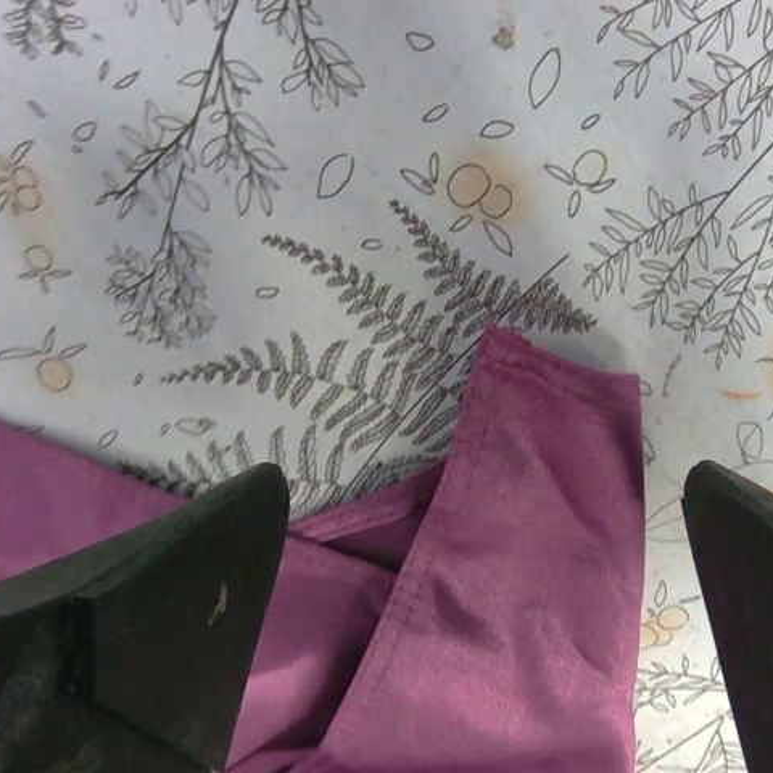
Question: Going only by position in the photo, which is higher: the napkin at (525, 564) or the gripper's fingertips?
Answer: The gripper's fingertips.

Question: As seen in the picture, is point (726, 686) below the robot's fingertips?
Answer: Yes.

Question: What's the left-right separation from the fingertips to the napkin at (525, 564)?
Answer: Right: 0.4 inches.

